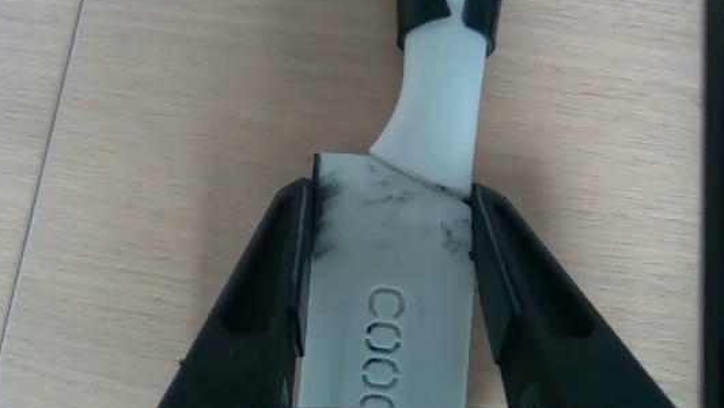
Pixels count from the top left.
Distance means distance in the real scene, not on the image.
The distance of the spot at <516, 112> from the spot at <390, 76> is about 42 millimetres.
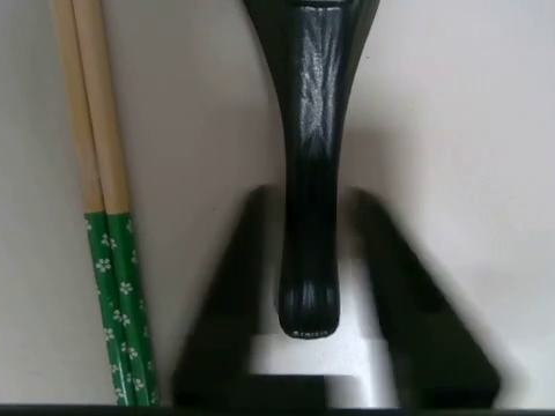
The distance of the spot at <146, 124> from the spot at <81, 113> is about 21 millimetres.
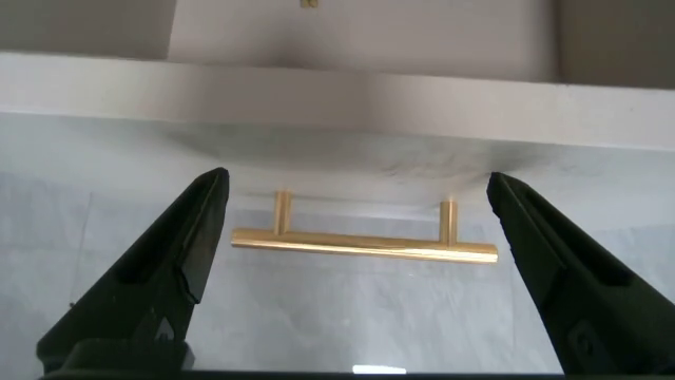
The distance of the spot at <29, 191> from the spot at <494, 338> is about 942 millimetres.
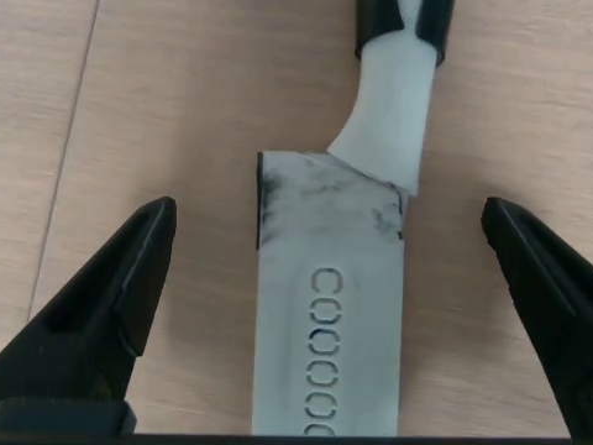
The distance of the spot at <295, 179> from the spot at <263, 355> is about 55 millimetres.
